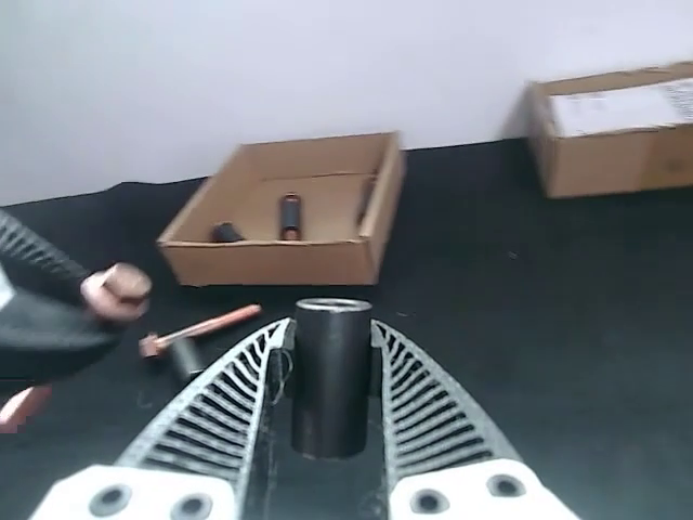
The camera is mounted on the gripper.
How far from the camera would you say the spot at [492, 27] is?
Approx. 410 millimetres
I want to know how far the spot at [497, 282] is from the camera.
Approx. 329 millimetres
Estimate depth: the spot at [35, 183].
Approx. 575 millimetres
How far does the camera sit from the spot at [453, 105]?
Approx. 458 millimetres
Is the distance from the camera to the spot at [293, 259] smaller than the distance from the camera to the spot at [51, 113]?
Yes
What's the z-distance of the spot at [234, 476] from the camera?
Approx. 84 millimetres
